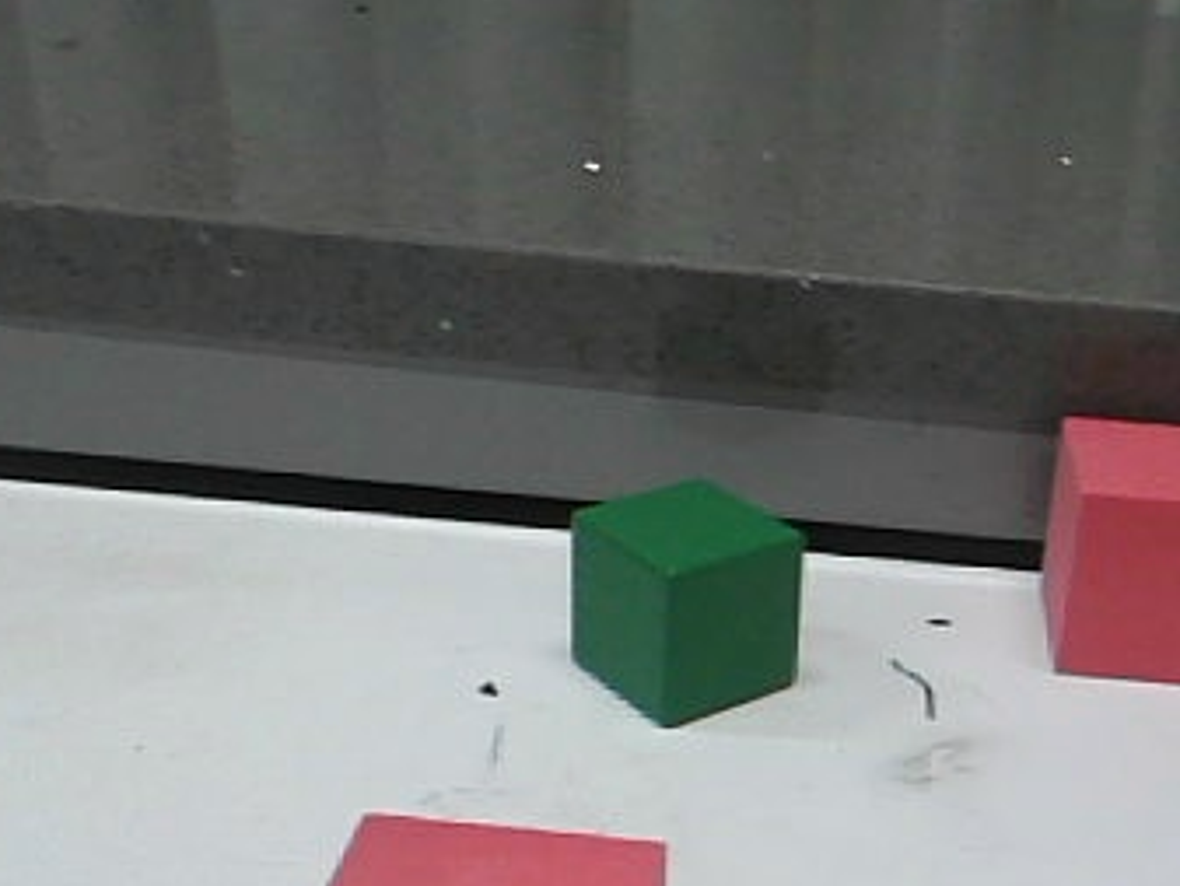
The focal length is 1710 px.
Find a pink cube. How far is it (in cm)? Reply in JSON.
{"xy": [1167, 516], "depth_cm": 49.5}
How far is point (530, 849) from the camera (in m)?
0.325
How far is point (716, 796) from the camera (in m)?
0.452
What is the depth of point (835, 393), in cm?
56.5
